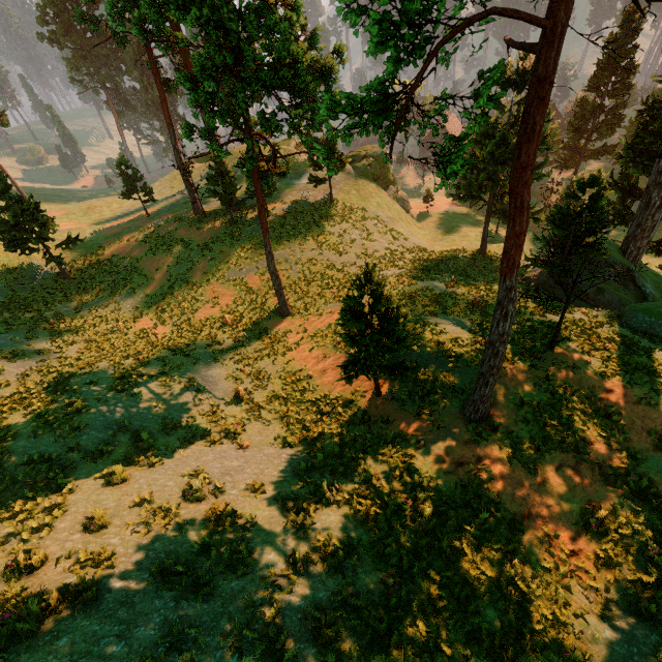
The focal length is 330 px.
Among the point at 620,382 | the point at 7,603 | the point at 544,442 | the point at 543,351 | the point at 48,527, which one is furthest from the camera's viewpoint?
the point at 543,351

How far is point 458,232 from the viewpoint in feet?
143

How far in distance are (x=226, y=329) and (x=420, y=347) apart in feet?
45.2

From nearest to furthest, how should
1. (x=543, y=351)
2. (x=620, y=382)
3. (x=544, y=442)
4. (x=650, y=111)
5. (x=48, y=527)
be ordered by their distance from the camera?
1. (x=48, y=527)
2. (x=544, y=442)
3. (x=620, y=382)
4. (x=543, y=351)
5. (x=650, y=111)

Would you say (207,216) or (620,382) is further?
(207,216)

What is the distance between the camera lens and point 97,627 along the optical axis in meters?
5.89

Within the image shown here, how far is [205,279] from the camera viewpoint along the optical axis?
2705cm

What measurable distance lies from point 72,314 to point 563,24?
30115mm

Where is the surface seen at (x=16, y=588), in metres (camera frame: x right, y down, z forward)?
(-6.17, 5.04, 6.48)

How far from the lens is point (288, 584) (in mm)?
7336

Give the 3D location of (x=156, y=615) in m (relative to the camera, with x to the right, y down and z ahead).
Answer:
(-3.30, 5.39, 6.27)

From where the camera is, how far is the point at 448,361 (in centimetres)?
1423

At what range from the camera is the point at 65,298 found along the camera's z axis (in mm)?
26641

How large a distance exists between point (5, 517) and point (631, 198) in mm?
43365

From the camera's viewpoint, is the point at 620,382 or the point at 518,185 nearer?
the point at 518,185

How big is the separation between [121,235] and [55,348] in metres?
18.1

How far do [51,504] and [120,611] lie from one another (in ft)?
15.0

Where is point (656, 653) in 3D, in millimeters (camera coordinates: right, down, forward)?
(6469, 6407, 6582)

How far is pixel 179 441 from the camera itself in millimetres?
12992

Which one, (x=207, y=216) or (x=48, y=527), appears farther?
(x=207, y=216)

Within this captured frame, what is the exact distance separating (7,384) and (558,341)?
24958mm

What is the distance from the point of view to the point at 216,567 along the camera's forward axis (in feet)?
24.7

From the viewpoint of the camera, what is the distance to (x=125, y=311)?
83.0 feet
